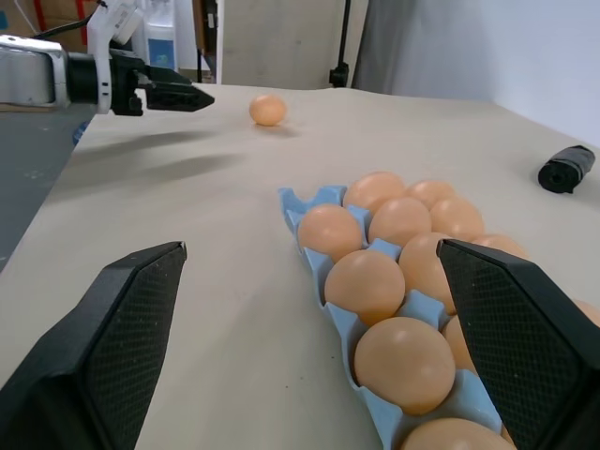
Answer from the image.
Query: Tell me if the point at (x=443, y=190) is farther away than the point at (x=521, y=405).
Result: yes
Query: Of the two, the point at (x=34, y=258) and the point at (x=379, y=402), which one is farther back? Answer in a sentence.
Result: In terms of distance to the camera, between the point at (x=34, y=258) and the point at (x=379, y=402) the larger belongs to the point at (x=34, y=258).
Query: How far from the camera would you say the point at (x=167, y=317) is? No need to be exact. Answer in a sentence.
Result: Relative to the camera, the point at (x=167, y=317) sits at a depth of 9 cm.
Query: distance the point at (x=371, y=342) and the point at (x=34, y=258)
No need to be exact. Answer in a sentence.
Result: A straight line from the point at (x=371, y=342) to the point at (x=34, y=258) would be 24 cm long.
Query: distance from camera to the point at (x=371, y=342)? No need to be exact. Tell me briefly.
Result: The point at (x=371, y=342) is at a depth of 17 cm.
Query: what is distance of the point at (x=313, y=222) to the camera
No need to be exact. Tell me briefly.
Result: The point at (x=313, y=222) sits 24 cm from the camera.
